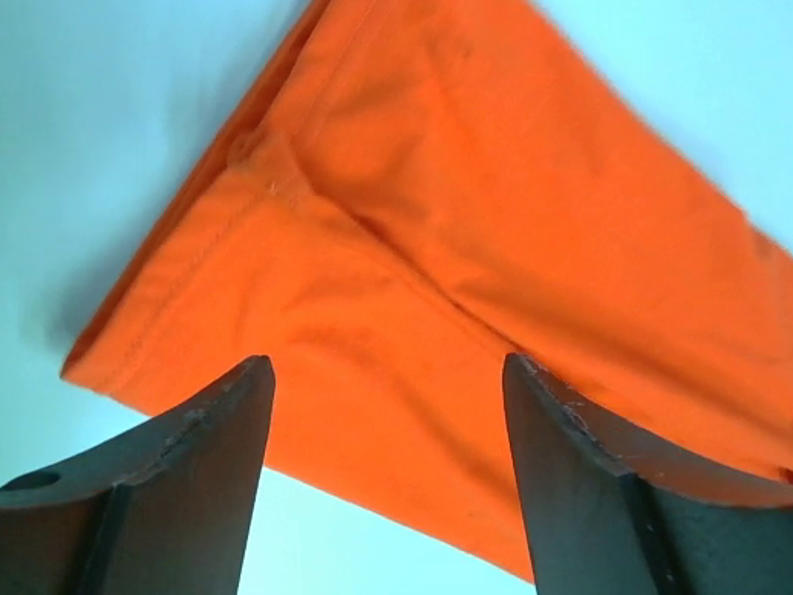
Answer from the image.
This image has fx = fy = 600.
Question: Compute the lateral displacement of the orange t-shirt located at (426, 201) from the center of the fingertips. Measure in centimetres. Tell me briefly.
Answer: For the orange t-shirt: 1.7 cm right.

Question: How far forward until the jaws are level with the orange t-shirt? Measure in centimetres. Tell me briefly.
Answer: The orange t-shirt: 8.4 cm.

